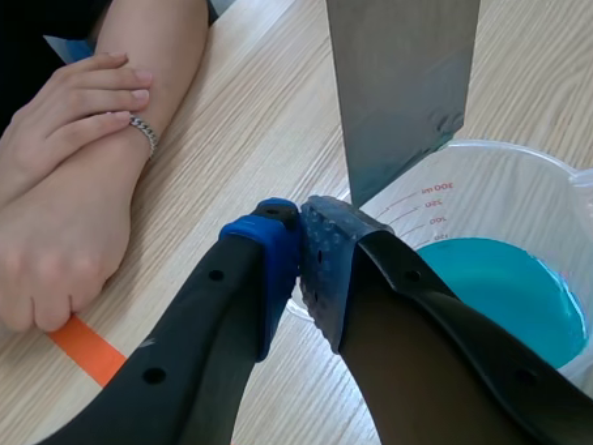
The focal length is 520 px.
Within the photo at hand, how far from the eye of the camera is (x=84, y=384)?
286 millimetres

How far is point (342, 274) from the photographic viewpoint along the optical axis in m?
0.103

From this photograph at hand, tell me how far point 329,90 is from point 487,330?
304 millimetres

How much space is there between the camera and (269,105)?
0.374 meters

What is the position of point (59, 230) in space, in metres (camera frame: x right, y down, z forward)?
(-0.138, 0.005, 0.291)

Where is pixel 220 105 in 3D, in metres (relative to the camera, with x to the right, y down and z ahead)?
(-0.060, -0.092, 0.395)

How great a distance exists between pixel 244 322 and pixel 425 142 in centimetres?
7.8

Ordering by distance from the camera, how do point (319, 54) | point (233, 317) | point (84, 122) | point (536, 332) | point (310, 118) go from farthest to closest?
point (319, 54) → point (310, 118) → point (84, 122) → point (536, 332) → point (233, 317)

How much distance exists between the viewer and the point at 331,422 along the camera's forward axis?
0.231m

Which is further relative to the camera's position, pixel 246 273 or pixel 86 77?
pixel 86 77

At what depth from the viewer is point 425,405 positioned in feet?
0.274

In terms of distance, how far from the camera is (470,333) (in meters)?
0.076

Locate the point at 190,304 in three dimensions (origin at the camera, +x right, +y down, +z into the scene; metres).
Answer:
(-0.017, 0.013, 0.082)

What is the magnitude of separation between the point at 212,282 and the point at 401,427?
4.1cm

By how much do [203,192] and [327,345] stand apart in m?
0.145

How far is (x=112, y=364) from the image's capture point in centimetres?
28.7

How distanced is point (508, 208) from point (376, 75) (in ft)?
0.365

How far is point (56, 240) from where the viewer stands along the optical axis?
0.941ft

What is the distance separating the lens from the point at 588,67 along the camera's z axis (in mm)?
297

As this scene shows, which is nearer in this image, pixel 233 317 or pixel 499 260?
pixel 233 317

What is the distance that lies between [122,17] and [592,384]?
1.308 feet

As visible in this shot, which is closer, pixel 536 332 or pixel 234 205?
pixel 536 332

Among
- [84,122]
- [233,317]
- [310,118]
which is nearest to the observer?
[233,317]
